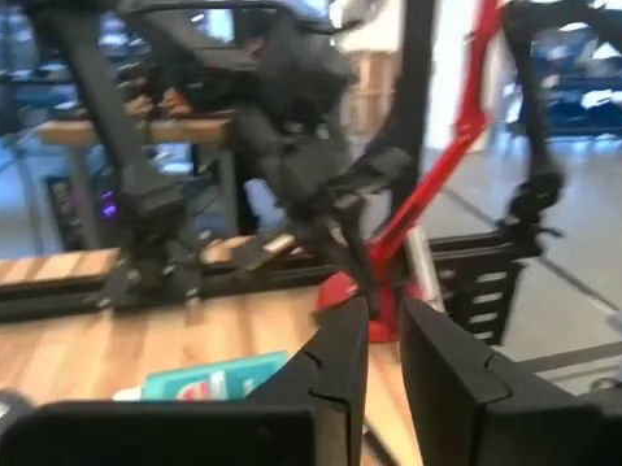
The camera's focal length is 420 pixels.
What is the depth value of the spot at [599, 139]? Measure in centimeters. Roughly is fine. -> That's 470 cm.
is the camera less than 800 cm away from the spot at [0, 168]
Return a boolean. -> True
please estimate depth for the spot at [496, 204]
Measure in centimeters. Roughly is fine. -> Roughly 332 cm from the viewpoint.
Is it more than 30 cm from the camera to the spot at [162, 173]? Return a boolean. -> True
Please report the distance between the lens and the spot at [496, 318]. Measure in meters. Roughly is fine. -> It's about 0.74 m away.
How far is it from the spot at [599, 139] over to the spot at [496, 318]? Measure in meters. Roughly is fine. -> The distance is about 5.20 m.
